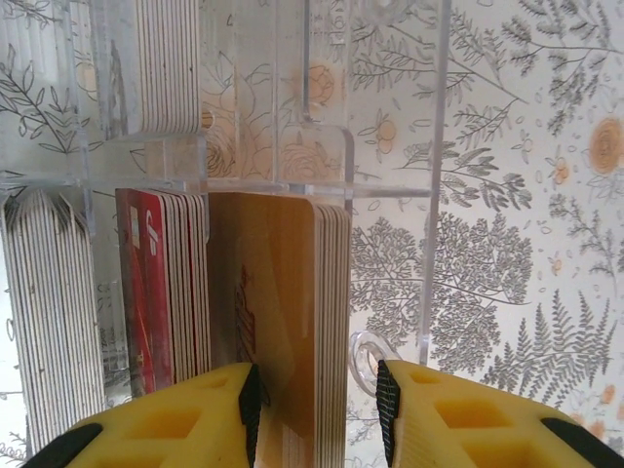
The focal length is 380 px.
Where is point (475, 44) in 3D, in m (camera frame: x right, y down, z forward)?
(0.088, -0.104, 0.206)

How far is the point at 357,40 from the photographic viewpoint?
176 millimetres

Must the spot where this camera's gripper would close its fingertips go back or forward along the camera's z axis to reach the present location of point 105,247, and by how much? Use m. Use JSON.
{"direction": "forward", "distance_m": 0.052}

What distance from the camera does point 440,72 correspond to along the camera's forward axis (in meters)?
0.199

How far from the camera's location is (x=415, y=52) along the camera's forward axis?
0.191 m

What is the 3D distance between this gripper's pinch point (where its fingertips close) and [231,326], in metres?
0.028

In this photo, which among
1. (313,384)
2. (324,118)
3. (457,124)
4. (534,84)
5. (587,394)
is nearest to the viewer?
(313,384)

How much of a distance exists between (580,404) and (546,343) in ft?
0.290

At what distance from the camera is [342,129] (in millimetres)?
180

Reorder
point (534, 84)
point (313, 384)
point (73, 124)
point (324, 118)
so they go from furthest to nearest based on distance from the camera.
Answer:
1. point (534, 84)
2. point (324, 118)
3. point (73, 124)
4. point (313, 384)

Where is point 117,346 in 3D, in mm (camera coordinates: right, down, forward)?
(-80, 46, 153)

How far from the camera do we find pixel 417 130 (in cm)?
19.9

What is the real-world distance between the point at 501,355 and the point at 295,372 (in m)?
0.228

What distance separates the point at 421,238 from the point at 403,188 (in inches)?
1.24

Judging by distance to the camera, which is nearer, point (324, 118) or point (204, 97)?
point (204, 97)

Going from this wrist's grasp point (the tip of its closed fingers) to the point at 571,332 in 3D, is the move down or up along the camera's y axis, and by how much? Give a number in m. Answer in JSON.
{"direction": "down", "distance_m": 0.042}

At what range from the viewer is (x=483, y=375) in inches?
10.10

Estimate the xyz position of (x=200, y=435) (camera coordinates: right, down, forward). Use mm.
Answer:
(-18, 32, 60)

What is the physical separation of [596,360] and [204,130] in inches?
14.14

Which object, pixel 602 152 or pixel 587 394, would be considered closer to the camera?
pixel 602 152

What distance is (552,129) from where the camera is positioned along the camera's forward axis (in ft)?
0.806

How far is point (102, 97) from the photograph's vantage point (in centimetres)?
13.7

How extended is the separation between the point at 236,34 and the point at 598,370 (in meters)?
0.378

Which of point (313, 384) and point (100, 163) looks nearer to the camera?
point (313, 384)

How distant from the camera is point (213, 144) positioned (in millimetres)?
156

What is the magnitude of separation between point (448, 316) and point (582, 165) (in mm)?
150

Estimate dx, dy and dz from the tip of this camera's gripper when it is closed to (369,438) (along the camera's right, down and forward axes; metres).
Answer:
(0.030, 0.084, 0.127)
